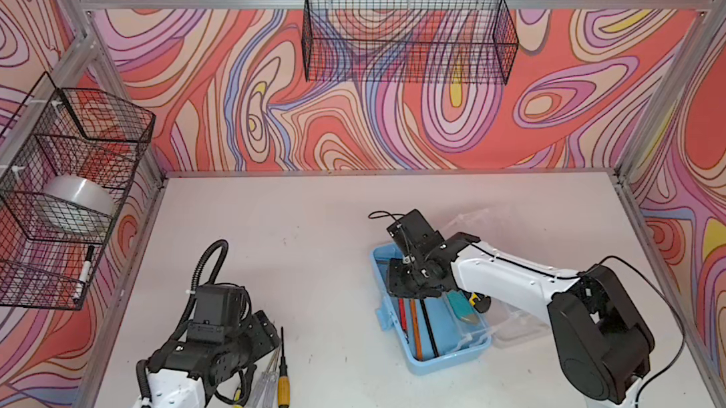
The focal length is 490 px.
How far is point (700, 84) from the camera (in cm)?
101.2
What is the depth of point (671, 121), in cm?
110.3
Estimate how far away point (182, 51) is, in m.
1.028
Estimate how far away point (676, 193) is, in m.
1.079
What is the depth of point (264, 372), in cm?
89.9
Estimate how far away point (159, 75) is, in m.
1.067
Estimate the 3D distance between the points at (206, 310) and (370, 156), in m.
0.697
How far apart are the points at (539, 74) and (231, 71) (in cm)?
67.3
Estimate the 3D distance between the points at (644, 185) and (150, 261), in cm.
119.0
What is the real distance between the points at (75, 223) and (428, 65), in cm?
74.2
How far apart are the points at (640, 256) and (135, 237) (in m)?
1.162
